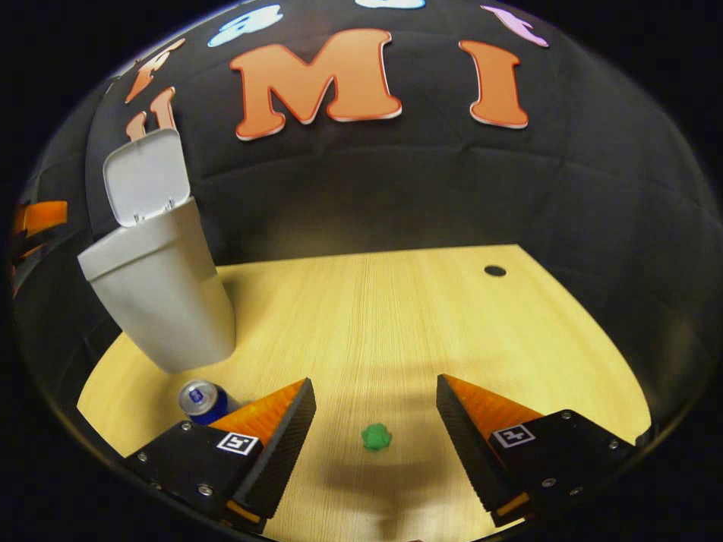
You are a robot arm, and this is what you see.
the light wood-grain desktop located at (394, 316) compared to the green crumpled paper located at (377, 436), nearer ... the green crumpled paper
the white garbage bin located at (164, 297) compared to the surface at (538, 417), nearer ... the surface at (538, 417)
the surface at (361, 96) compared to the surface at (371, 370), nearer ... the surface at (371, 370)
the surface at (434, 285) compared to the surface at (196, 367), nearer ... the surface at (196, 367)
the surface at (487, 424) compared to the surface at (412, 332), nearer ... the surface at (487, 424)
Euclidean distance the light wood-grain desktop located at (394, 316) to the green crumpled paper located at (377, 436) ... 0.204 meters
